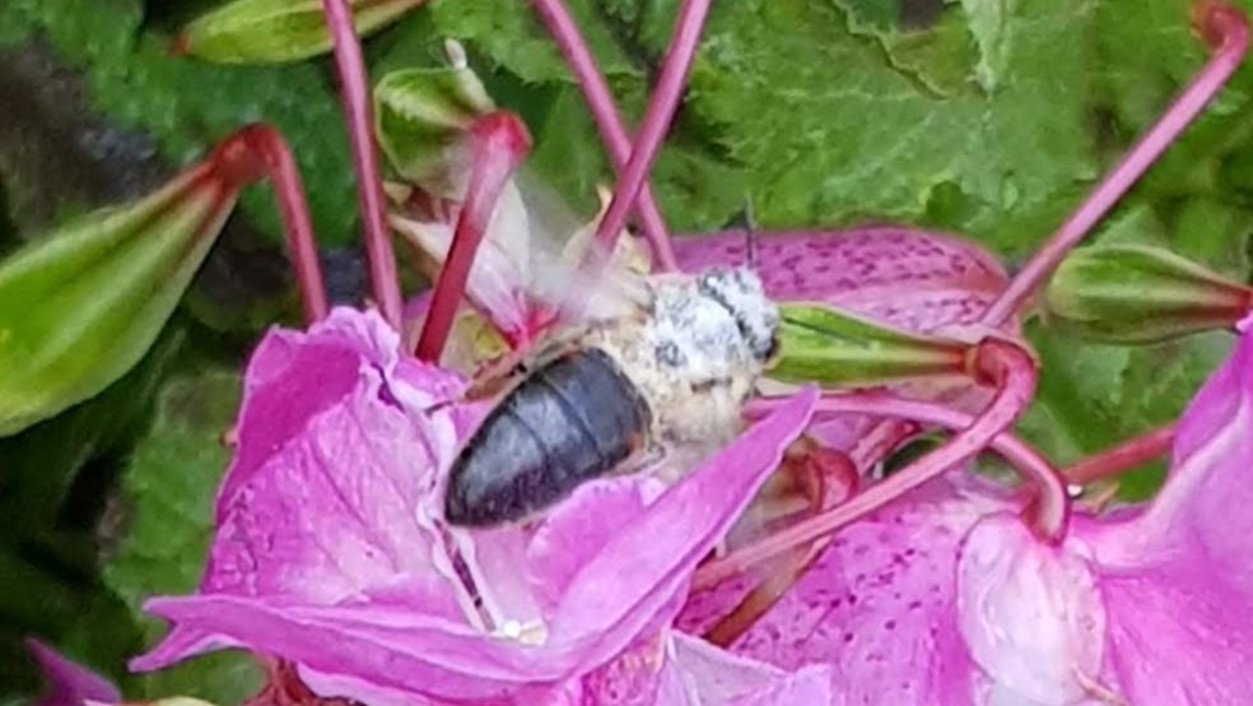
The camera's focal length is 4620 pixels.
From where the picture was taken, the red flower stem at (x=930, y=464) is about 6.5 in away.
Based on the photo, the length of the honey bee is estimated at 0.6 in.
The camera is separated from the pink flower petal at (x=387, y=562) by 6.4 in.
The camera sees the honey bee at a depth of 6.6 in.
